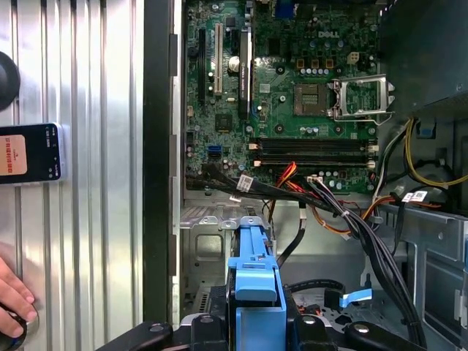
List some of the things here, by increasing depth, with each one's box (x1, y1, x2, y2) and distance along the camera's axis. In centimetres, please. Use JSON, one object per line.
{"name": "black cable bundle", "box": [287, 279, 345, 295], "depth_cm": 27.0}
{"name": "open metal computer case", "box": [168, 0, 468, 350], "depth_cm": 29.2}
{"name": "black cable bundle", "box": [277, 202, 306, 268], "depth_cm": 32.8}
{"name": "black round object", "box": [188, 47, 199, 58], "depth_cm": 36.3}
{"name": "black round object", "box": [276, 66, 285, 75], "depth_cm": 36.6}
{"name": "green motherboard", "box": [185, 0, 379, 193], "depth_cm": 36.8}
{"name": "black round object", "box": [274, 124, 284, 134], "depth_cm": 36.8}
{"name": "smartphone", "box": [0, 123, 65, 184], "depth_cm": 37.7}

